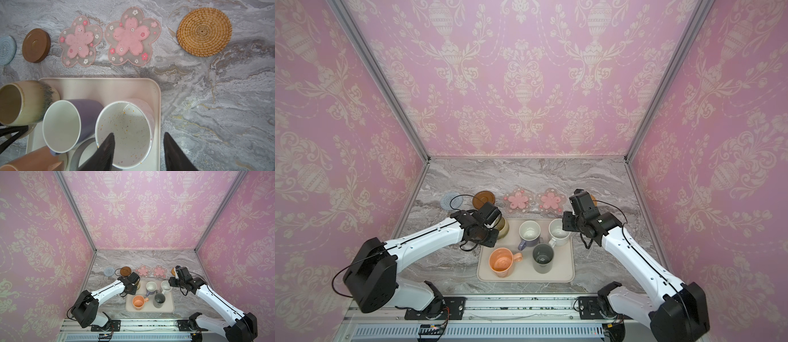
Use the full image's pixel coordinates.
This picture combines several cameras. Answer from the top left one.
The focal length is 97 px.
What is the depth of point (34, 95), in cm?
21.6
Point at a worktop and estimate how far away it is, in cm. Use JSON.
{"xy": [208, 96], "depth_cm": 20.5}
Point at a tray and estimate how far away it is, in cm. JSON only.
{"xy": [104, 80], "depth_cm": 25.6}
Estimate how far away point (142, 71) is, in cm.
24.2
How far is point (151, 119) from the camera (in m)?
0.153
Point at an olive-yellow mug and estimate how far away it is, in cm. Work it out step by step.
Location: (29, 103)
Edge pixels: (29, 80), (30, 125)
Apparent size = √((30 − 29)² + (125 − 80)²) = 45 px
Actual size ≈ 10.0 cm
Depth = focal length × actual size / apparent size = 97 × 10.0 / 45 = 21.6 cm
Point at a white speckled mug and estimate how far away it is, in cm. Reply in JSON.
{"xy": [126, 130], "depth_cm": 22.4}
